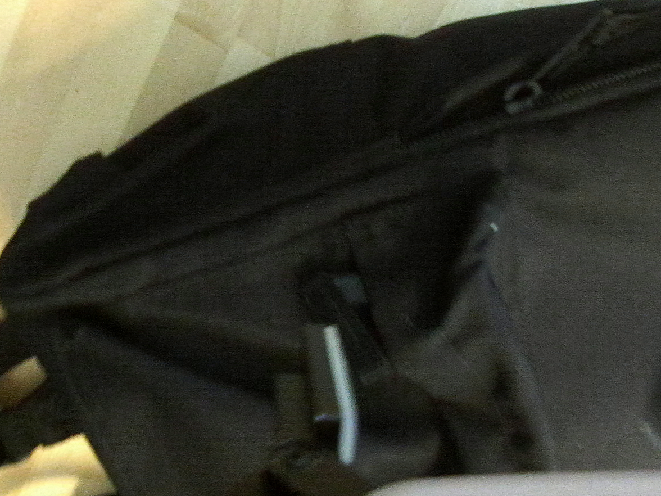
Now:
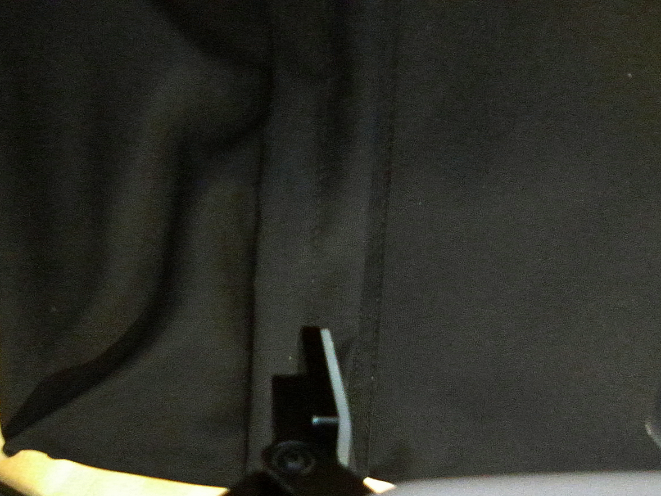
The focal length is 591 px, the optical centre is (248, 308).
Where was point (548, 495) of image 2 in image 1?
on the gripper
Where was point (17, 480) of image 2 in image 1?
out of view
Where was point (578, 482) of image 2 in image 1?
on the gripper
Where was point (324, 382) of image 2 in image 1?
on the gripper
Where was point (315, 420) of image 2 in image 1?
on the gripper
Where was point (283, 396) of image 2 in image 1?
on the gripper
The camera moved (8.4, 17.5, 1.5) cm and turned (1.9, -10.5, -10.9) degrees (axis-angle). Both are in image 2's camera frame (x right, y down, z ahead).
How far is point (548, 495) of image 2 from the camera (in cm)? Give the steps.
Same point in image 1: it moves with the camera, so can't triangulate
Depth ≈ 7.8 cm
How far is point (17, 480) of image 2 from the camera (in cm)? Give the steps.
Same point in image 1: out of view, so can't triangulate
Depth ≈ 38.4 cm
